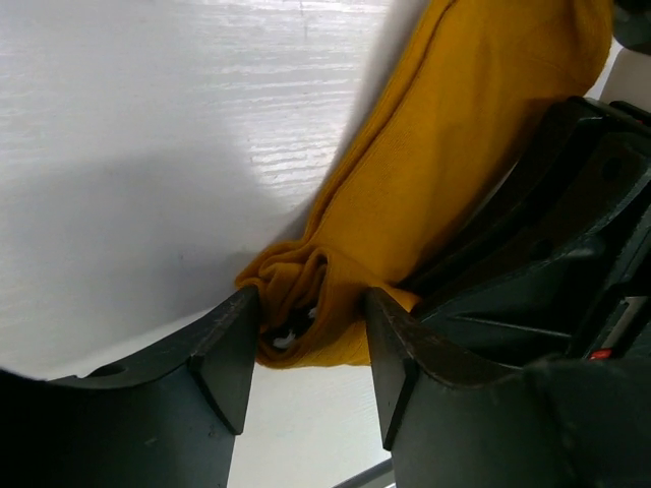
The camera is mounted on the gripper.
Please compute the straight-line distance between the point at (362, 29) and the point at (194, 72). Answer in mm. ~56 mm
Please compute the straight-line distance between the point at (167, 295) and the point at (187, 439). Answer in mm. ~73 mm
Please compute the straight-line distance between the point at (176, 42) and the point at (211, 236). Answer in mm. ~59 mm
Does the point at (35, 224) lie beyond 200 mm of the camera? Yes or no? No
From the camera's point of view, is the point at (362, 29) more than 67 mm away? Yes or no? Yes
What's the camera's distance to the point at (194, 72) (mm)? ~111 mm
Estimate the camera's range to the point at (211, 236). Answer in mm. ~136 mm
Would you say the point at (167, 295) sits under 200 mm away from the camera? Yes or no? Yes
